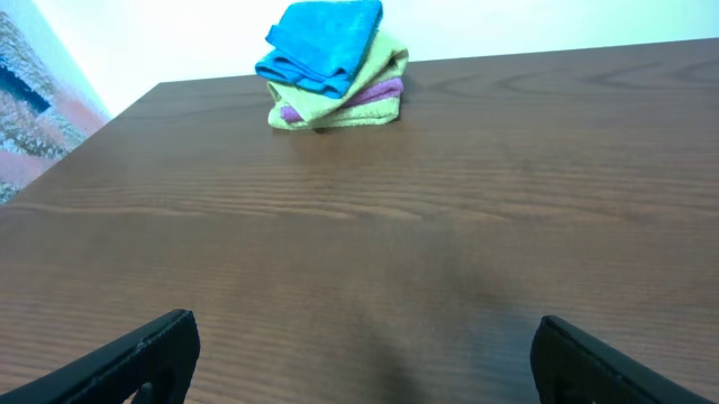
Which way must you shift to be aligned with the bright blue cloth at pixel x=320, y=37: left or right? left
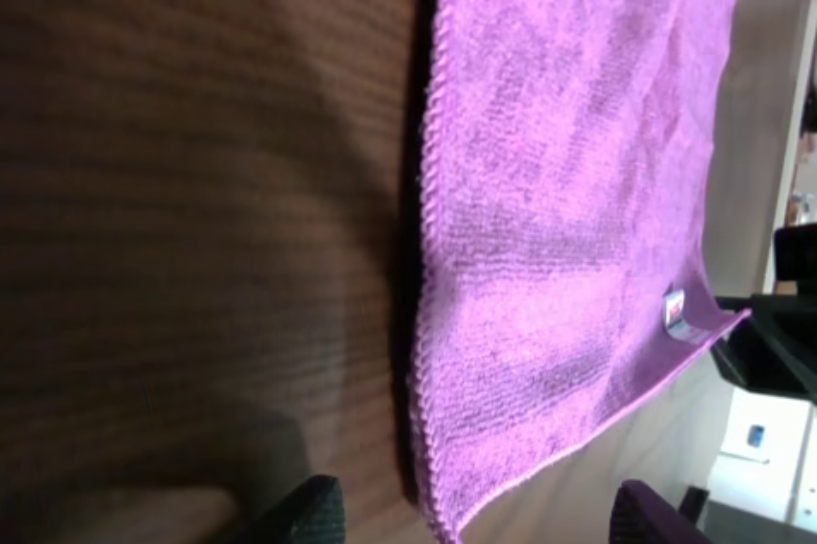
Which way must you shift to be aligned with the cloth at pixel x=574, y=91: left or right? right
